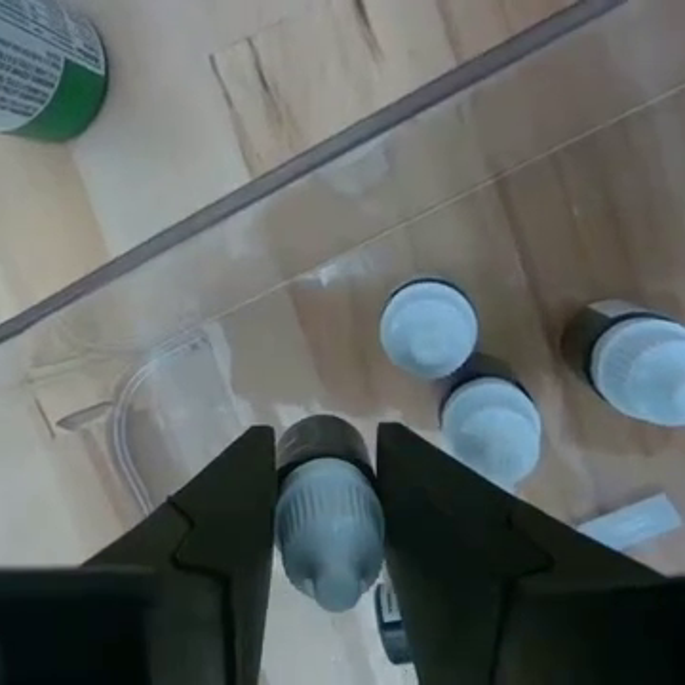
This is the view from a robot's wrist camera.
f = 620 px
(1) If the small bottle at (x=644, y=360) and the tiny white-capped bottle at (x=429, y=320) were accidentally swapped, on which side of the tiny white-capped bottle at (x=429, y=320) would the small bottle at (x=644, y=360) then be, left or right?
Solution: left
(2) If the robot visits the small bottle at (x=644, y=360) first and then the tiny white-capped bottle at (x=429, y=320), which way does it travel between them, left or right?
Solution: left
